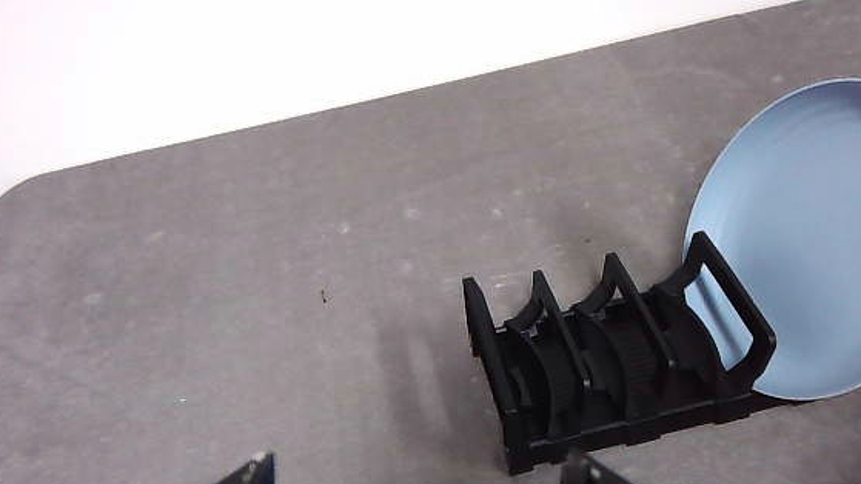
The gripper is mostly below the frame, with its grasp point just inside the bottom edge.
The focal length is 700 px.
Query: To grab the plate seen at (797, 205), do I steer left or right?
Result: right
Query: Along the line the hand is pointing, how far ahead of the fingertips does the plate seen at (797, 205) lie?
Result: 36.3 cm
